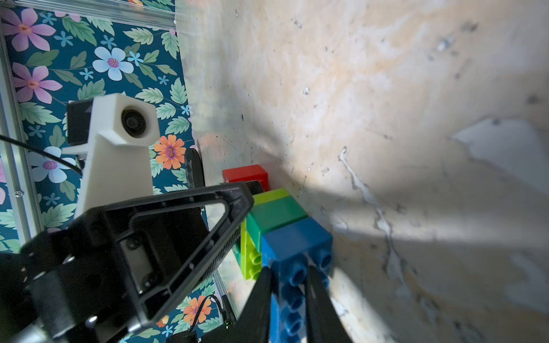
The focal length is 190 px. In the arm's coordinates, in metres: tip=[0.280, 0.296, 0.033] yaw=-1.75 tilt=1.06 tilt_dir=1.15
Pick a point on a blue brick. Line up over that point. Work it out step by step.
Blue brick: pixel (296, 237)
Spot straight below the gripper: (322, 258)
Gap right in the picture ≈ 0.000 m
Gap up in the picture ≈ 0.017 m
Picture right, in the arm's axes = (cos(yaw), sin(yaw)) = (cos(-1.75), sin(-1.75)) = (-0.178, -0.984)
Picture up, in the arm's axes = (-sin(yaw), cos(yaw)) = (0.984, -0.178)
Move = gap right · picture right + gap up · picture up = 0.000 · (-0.178, -0.984) + 0.017 · (0.984, -0.178) = (0.017, -0.003) m
New position = tip + move = (0.280, 0.296) + (0.017, -0.003) = (0.297, 0.293) m
Length of the move = √(0.017² + (-0.003)²) = 0.017 m
Lined up already (within 0.02 m)? 0.017 < 0.02, so yes
